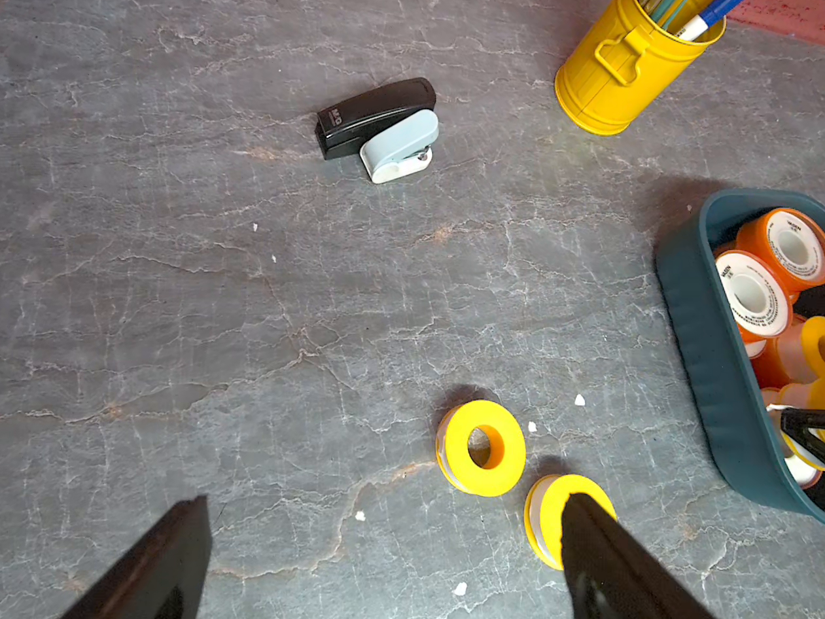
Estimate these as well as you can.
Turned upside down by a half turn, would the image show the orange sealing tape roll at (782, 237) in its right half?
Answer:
No.
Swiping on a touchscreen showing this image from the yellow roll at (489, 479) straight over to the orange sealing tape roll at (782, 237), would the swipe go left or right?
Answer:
Right.
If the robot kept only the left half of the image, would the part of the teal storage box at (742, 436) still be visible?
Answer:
No.
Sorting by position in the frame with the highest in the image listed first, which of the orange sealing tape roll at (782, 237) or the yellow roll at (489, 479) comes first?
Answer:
The orange sealing tape roll.
